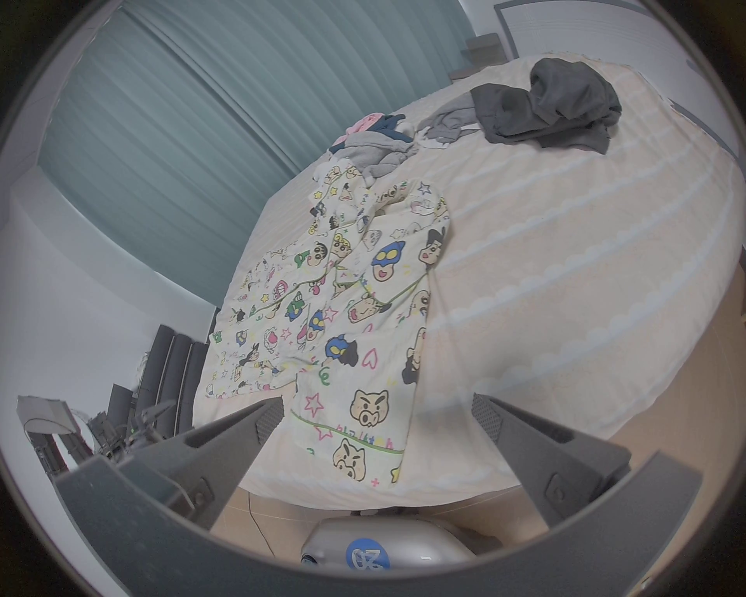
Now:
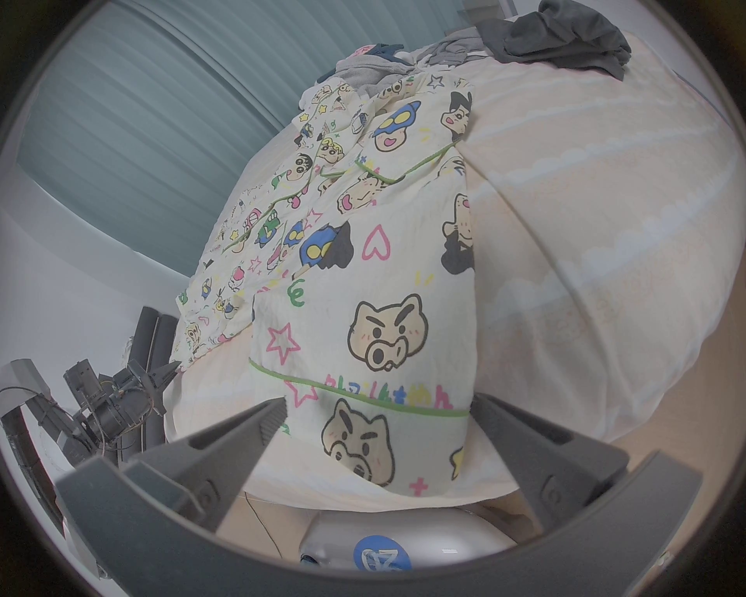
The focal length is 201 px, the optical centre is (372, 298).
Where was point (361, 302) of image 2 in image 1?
[358, 390]
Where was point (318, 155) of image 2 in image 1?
[332, 250]
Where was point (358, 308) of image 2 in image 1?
[356, 393]
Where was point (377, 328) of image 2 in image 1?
[365, 403]
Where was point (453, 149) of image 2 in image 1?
[425, 278]
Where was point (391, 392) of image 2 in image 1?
[368, 438]
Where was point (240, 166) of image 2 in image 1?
[261, 201]
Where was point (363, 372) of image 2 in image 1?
[357, 425]
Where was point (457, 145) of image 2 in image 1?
[428, 273]
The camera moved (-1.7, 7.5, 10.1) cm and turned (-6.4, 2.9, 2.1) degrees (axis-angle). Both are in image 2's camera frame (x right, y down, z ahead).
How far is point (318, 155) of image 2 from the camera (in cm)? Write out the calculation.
Same point in image 1: (332, 250)
Lens distortion: too large to triangulate
Depth ≈ 23.6 cm
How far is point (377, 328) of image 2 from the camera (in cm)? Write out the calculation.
Same point in image 1: (365, 403)
Lens distortion: too large to triangulate
Depth ≈ 11.2 cm
